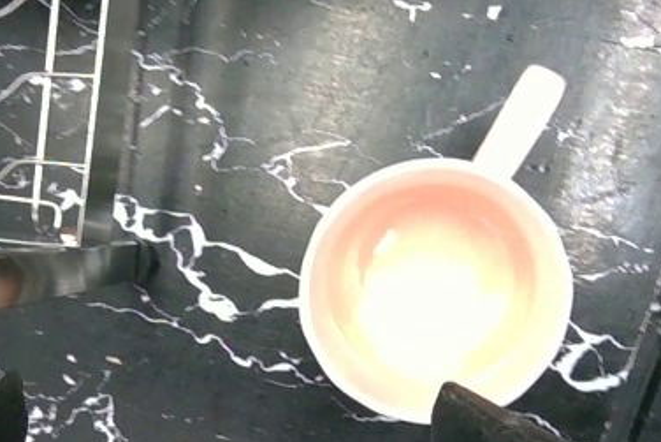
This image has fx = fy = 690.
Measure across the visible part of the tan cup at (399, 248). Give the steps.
Real span ~ 8.1 cm
Opposite edges: (305, 253), (562, 241)
Span in the image = sqrt((562 - 305)**2 + (253 - 241)**2) = 257 px
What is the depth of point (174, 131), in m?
0.333
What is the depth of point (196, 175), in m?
0.333
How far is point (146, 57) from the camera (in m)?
0.332
